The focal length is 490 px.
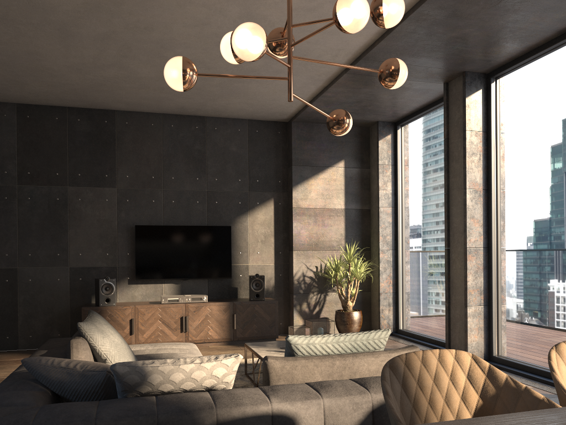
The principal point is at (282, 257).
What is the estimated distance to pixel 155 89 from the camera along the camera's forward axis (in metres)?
5.59

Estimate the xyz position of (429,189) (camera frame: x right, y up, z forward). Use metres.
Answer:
(1.85, 0.85, 6.16)

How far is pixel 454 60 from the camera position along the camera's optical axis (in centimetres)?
472

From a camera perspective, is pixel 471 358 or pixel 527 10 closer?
pixel 471 358

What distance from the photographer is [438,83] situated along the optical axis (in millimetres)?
5340

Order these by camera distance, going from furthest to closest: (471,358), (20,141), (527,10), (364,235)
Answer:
1. (364,235)
2. (20,141)
3. (527,10)
4. (471,358)

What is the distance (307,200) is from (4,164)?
389cm

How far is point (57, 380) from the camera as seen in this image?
2.08 m

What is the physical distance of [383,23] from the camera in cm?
268

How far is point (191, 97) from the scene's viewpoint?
5.90 meters

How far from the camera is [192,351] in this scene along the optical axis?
4046 mm

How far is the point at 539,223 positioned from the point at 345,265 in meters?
2.81

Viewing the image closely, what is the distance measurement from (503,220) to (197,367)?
3.97 meters

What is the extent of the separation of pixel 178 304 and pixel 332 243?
235cm

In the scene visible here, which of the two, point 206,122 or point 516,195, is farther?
point 206,122

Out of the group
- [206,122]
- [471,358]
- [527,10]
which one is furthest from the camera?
[206,122]

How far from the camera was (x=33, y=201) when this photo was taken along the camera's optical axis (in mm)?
6093

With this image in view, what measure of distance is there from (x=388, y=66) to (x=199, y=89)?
10.1ft

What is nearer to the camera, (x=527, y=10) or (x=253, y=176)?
(x=527, y=10)

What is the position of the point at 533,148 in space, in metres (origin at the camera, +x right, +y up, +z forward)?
(2.32, 1.01, 4.52)

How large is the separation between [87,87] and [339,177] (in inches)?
136

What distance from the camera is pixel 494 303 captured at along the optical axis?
5021 millimetres

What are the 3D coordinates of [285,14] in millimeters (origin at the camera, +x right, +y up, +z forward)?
(20, 1928, 3875)
